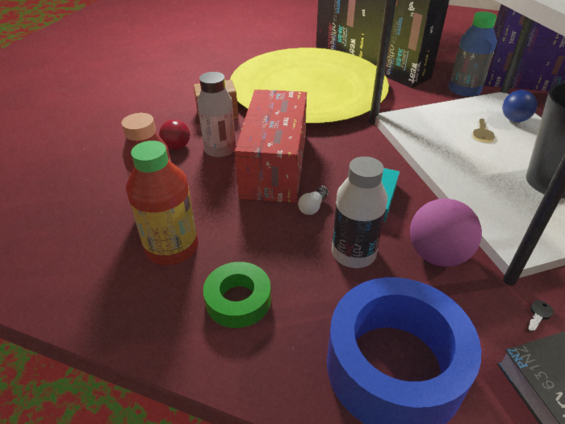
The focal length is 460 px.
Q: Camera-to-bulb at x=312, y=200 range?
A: 50.7 cm
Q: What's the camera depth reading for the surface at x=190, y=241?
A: 46.6 cm
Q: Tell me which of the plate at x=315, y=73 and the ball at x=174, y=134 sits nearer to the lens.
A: The ball
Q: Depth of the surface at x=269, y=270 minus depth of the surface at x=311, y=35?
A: -43.8 cm
